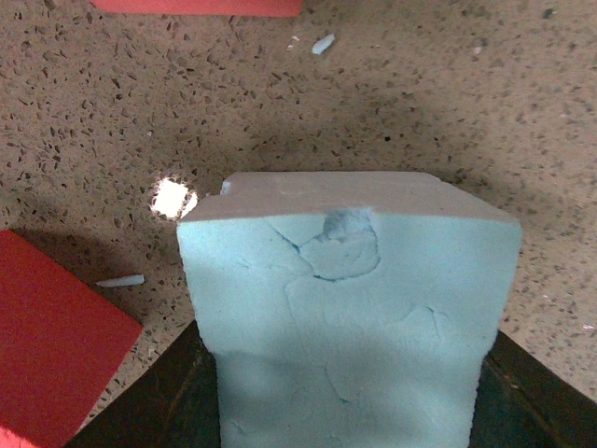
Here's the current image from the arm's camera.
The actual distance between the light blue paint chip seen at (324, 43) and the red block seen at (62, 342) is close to 0.118 m.
